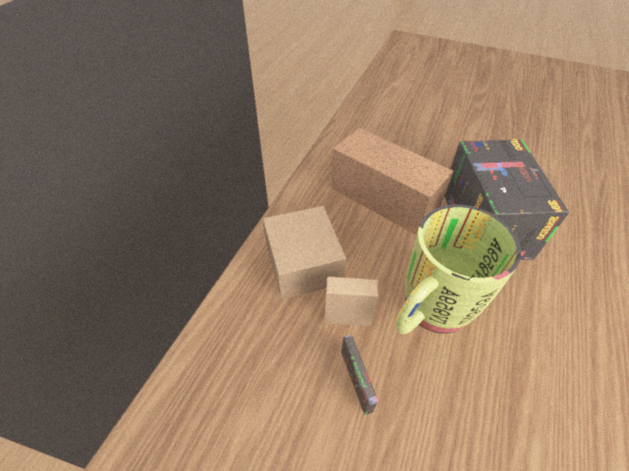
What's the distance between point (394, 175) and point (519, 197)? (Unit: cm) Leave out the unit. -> 11.7
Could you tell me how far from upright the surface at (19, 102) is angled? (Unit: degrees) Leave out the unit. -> 0
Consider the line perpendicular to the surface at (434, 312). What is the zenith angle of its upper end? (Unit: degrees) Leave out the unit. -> 86
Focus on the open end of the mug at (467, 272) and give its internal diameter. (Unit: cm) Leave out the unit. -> 6.9
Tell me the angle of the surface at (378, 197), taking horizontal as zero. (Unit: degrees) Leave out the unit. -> 90
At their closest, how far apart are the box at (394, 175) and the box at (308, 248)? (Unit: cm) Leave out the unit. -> 6.2
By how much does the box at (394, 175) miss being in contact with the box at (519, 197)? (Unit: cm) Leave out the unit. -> 1.2
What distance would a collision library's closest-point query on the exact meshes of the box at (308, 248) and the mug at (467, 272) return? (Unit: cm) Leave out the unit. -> 5.4
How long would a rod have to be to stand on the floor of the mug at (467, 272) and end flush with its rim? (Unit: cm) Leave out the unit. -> 9.0
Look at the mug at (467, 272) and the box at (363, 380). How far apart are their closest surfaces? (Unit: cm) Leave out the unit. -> 3.4
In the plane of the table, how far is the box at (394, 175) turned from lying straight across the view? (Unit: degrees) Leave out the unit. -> 39
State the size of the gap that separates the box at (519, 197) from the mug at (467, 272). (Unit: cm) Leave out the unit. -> 2.7
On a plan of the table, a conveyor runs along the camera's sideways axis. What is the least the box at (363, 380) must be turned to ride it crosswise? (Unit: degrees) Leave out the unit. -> 17
